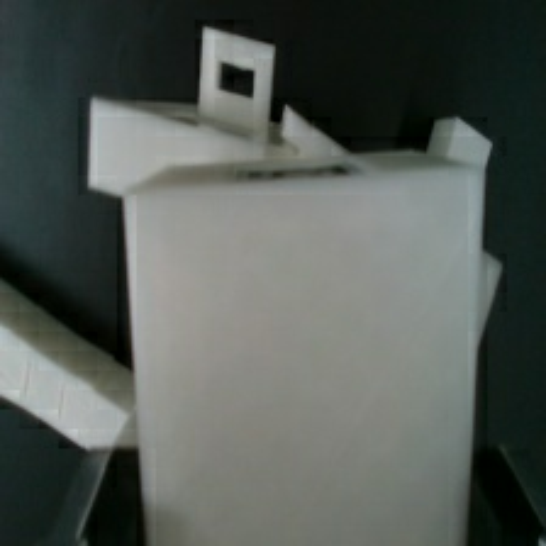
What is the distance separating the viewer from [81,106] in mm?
222

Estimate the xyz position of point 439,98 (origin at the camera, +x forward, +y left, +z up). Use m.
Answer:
(0.221, -0.093, 0.055)

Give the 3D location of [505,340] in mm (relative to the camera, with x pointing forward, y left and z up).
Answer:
(233, -138, -24)

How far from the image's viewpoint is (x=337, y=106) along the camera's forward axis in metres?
0.223

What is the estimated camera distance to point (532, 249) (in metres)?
0.227

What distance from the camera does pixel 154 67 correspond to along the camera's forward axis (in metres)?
0.219

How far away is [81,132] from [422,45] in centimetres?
19.7

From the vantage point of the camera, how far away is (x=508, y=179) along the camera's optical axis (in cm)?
22.3

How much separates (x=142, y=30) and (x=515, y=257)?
22.8cm

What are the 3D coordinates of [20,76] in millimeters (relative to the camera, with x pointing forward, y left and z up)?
(225, 149, 63)

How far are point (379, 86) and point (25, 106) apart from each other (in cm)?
20.5

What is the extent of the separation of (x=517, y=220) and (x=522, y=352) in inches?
1.80

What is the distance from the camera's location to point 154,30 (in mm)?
218

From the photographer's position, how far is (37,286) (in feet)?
0.757

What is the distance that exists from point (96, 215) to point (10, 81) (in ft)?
0.219

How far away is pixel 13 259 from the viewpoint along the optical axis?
23.0cm

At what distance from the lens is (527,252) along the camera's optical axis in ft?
0.744

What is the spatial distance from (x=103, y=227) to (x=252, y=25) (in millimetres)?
109
